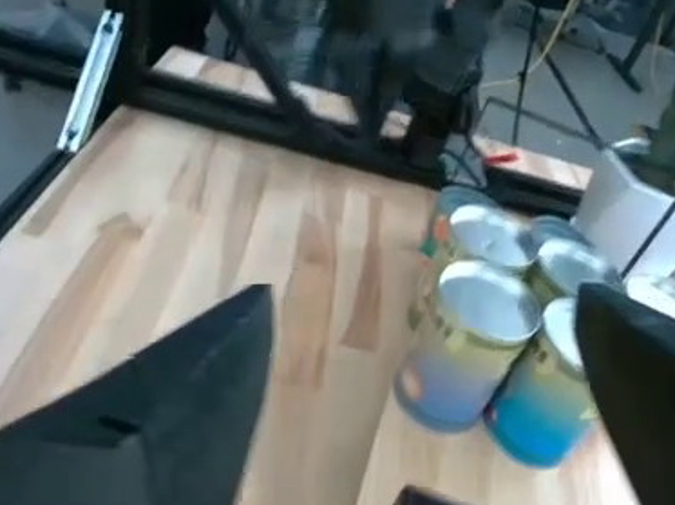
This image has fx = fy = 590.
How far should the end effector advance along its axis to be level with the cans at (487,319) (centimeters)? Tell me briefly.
21.2 centimeters from the fingertips.
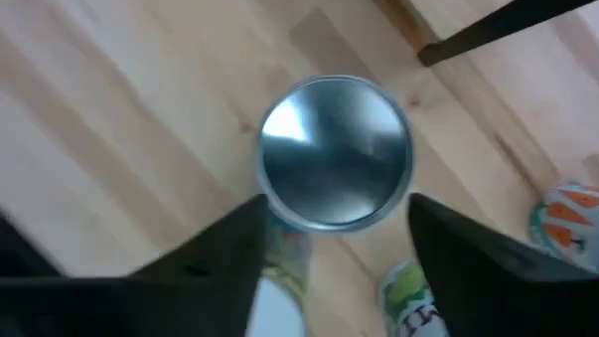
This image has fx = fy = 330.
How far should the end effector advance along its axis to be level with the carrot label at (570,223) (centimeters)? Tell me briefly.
7.2 centimeters from the fingertips.
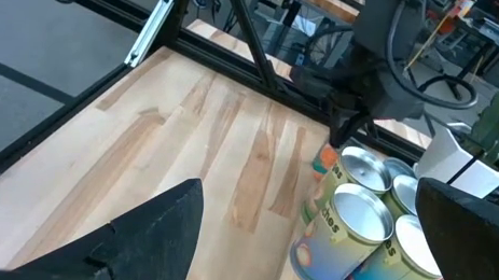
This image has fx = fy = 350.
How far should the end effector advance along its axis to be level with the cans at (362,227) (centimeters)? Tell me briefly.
18.2 centimeters from the fingertips.
